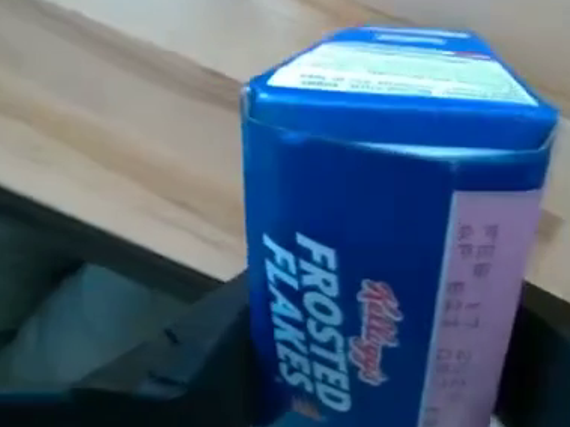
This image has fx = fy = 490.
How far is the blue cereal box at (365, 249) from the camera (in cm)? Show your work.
Physical size ≈ 3.7 cm
Edges: (248, 249), (528, 249)
Size in pixels = 528 − 248 = 280 px
Distance = focal length × physical size ÷ size in pixels = 490 × 3.7 ÷ 280 = 6.5 cm
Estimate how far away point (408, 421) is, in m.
0.074
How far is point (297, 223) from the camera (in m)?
0.064
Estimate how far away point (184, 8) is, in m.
0.183
